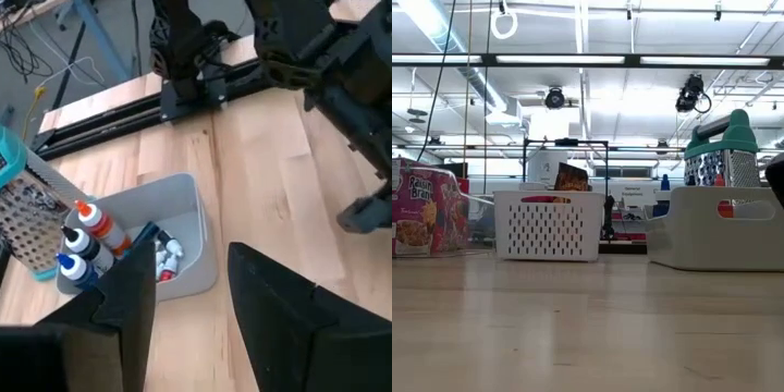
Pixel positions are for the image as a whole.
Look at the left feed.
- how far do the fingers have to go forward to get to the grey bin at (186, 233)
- approximately 356 millimeters
